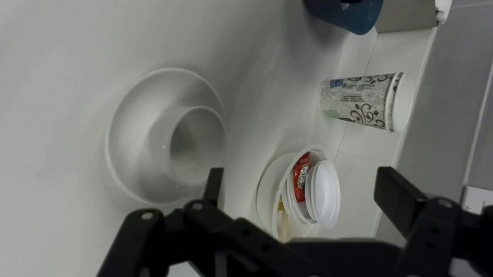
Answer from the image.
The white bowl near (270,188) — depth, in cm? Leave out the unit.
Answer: 36.6
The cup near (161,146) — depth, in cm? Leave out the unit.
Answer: 23.1
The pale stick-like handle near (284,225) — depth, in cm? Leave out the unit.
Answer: 36.2
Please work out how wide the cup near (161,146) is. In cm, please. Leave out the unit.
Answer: 7.9
